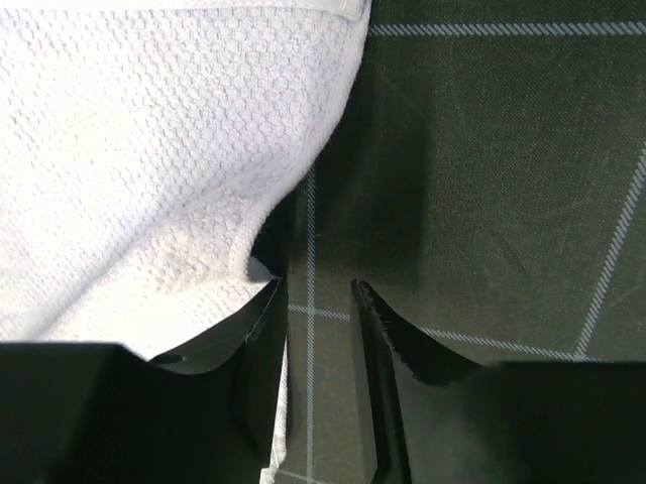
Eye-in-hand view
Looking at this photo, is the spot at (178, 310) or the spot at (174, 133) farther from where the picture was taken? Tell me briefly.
The spot at (178, 310) is more distant.

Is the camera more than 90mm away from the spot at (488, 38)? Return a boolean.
true

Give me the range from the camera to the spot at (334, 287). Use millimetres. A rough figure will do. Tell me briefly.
164mm or so.

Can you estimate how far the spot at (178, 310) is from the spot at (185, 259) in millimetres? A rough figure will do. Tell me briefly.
Straight line: 34mm.

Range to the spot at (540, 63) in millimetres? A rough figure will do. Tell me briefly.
The spot at (540, 63) sits about 115mm away.

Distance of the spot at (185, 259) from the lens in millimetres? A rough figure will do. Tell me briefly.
It's 164mm away.

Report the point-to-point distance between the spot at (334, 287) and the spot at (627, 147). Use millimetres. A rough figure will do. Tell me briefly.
approx 109mm

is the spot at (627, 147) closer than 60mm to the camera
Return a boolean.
false

